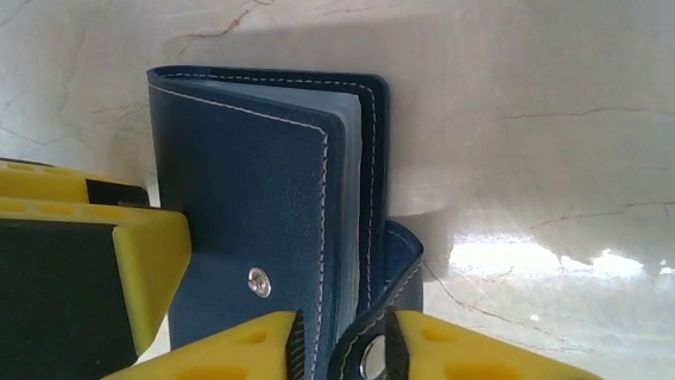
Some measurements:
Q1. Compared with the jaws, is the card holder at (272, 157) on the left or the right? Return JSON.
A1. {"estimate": "left"}

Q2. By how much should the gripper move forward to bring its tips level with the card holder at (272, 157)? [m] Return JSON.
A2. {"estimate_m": 0.035}

